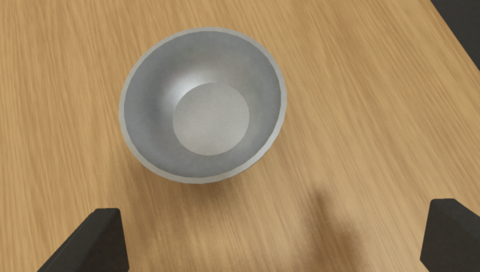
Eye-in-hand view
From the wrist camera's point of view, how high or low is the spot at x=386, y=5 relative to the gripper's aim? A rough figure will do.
Up: 8cm.

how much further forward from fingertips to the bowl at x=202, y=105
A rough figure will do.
Approx. 12cm.

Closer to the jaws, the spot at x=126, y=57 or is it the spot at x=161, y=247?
The spot at x=161, y=247.

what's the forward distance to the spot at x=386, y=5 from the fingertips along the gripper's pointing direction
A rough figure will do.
Approx. 15cm.

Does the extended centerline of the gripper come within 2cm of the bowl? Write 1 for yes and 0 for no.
0

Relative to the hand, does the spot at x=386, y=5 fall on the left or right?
Right.

